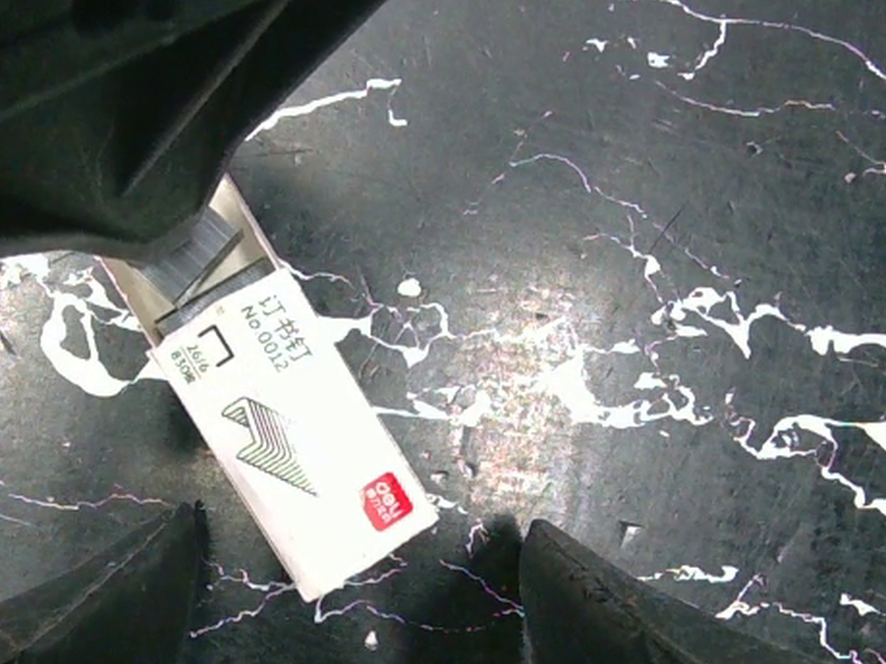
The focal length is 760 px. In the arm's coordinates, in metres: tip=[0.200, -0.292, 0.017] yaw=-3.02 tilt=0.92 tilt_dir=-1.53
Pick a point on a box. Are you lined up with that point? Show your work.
Box: pixel (292, 439)
Where the gripper would land, going straight down: (354, 537)
Gap right in the picture ≈ -0.013 m
Gap up in the picture ≈ 0.019 m
Picture right, in the arm's axes = (cos(yaw), sin(yaw)) = (cos(-3.02), sin(-3.02)) = (-0.993, -0.121)
Picture up, in the arm's axes = (-sin(yaw), cos(yaw)) = (0.121, -0.993)
Move = gap right * picture right + gap up * picture up = -0.013 * (-0.993, -0.121) + 0.019 * (0.121, -0.993) = (0.015, -0.017) m
Goal = tip + move = (0.200, -0.292) + (0.015, -0.017) = (0.215, -0.309) m
Length of the move = sqrt(0.015^2 + (-0.017)^2) = 0.023 m
Lined up (within 0.02 m)? 0.023 >= 0.02, so no
